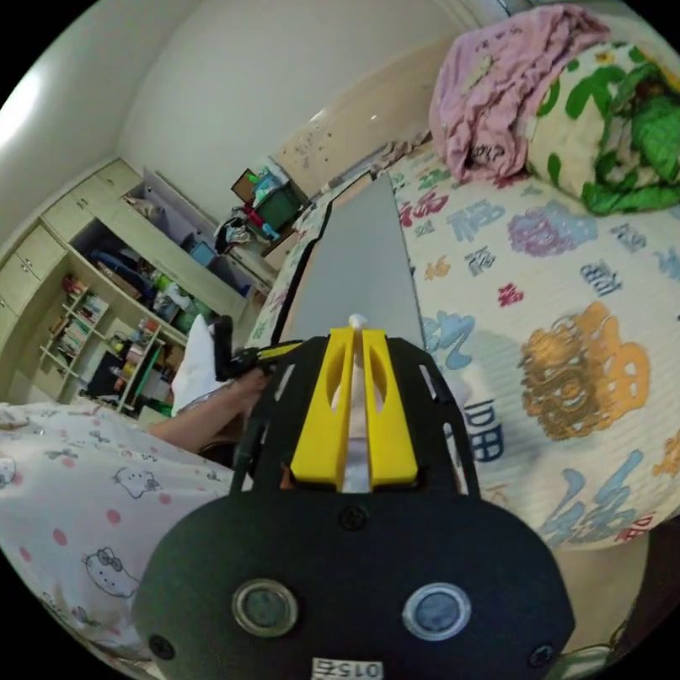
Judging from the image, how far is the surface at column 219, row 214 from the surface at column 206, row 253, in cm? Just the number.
62.8

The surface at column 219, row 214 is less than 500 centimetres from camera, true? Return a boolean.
true

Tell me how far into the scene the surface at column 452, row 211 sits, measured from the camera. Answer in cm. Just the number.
76.1

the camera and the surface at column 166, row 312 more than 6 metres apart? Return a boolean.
false

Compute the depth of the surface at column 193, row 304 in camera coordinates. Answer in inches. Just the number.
122.0

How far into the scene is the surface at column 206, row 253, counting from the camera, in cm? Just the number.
325.9

